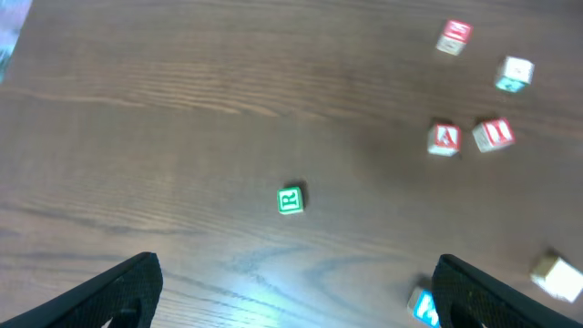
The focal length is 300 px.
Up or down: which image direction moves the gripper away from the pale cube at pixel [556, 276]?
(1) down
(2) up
(2) up
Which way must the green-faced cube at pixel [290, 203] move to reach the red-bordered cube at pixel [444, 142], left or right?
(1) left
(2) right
(2) right
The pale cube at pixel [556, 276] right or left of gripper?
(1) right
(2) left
(1) right
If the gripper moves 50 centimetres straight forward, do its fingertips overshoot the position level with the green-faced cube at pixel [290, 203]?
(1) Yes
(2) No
(1) Yes
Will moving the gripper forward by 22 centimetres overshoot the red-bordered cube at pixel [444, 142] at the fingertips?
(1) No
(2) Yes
(1) No
